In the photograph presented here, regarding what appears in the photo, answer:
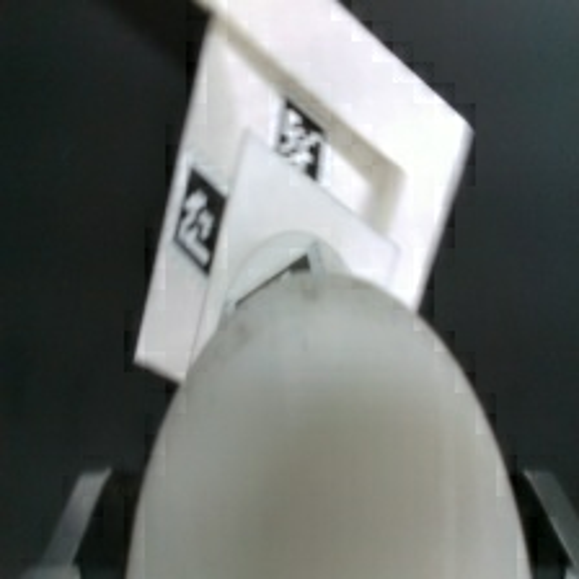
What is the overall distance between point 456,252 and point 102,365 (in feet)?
0.568

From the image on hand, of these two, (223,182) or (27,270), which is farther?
(27,270)

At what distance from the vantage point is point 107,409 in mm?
200

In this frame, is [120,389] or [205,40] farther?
[120,389]

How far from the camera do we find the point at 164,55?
0.177m

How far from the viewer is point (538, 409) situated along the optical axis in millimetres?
214

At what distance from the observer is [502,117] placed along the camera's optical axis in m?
0.190

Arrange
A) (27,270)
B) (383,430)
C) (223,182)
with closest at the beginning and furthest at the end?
(383,430) < (223,182) < (27,270)

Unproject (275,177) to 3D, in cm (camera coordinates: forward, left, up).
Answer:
(15.3, 0.7, 2.3)

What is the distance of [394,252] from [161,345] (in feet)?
0.320

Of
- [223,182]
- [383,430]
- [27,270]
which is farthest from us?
[27,270]

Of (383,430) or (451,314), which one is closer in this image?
(383,430)

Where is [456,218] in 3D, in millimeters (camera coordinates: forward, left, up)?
(196, -78, 18)

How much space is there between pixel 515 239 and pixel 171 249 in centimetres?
16.1

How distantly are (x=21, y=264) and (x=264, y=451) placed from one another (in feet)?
0.565

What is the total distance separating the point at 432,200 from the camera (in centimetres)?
16.5

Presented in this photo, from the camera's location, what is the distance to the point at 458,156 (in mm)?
163

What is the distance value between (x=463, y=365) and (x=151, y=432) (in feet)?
0.518

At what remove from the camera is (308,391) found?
66mm

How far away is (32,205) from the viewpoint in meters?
0.184

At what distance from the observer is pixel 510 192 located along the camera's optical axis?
19.6cm

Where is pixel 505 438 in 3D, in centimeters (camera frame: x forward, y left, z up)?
(21.5, -11.1, -4.5)
